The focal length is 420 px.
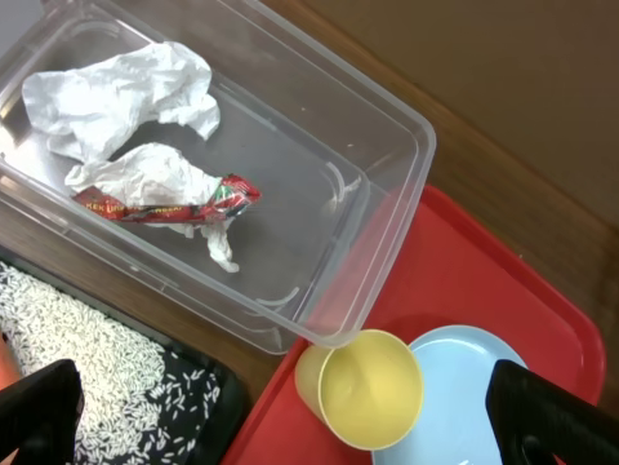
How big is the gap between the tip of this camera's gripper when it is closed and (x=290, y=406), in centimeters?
26.5

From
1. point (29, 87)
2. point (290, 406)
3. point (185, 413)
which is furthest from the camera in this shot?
point (290, 406)

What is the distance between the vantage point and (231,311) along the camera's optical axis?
1.098 feet

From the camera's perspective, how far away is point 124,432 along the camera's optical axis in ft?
0.953

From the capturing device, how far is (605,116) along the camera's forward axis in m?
0.402

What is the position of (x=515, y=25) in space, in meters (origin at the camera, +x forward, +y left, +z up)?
(0.366, -0.176, 0.178)

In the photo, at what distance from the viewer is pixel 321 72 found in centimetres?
31.6

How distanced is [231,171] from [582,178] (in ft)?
1.275

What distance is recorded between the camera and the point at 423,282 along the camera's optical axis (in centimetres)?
40.8

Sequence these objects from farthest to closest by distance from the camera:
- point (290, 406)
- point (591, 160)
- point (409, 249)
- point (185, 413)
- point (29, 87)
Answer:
point (591, 160), point (409, 249), point (290, 406), point (185, 413), point (29, 87)

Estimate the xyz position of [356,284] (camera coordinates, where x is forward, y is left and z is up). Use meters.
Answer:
(0.294, -0.032, -0.036)

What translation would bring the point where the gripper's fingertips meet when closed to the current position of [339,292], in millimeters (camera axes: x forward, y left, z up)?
(219, -28, -11)

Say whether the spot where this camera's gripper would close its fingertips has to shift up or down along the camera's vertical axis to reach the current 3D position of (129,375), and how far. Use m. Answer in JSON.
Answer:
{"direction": "down", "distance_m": 0.071}

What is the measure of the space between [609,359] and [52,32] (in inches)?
25.11

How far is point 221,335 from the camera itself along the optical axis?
1.086ft

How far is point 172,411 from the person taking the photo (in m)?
0.305

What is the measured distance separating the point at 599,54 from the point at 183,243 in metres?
0.376

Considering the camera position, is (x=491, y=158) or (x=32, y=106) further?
(x=491, y=158)

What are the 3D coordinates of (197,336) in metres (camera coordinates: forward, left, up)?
(0.324, 0.088, -0.082)

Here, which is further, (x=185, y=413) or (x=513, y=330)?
(x=513, y=330)

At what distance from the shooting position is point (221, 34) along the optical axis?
12.91 inches

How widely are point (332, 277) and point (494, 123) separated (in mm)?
263

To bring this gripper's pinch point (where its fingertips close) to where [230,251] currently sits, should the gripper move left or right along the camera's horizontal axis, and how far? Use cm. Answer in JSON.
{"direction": "left", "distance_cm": 5.5}

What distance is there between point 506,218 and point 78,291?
0.425m

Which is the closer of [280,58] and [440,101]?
[280,58]

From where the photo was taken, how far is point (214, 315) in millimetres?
331

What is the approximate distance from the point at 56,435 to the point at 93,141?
0.255 m
